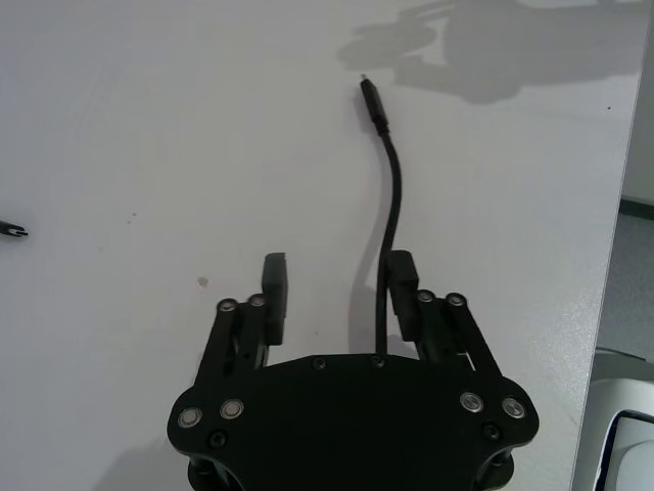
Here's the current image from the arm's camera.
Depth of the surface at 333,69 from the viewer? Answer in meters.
0.271 meters.
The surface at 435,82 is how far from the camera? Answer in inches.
10.3 inches.
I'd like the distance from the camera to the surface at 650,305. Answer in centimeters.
100.6 centimeters.
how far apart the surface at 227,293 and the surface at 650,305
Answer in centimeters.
119.8 centimeters.
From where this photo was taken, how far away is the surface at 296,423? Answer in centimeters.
9.6 centimeters.
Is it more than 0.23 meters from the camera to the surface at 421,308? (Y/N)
N.
